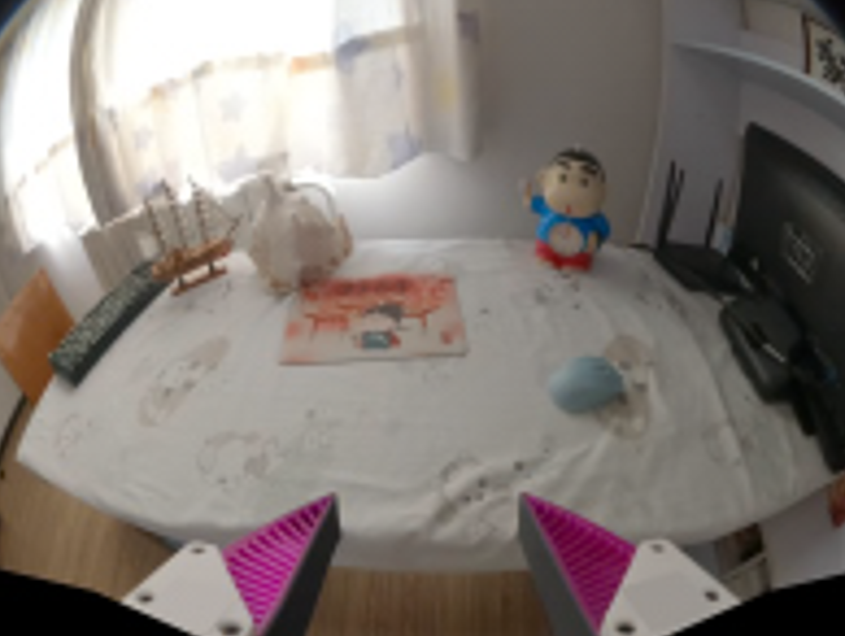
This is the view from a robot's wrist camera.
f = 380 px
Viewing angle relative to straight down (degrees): 51 deg
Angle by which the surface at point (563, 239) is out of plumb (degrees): 1 deg
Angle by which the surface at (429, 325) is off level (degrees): 0 deg
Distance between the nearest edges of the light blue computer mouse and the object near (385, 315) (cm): 12.7 cm
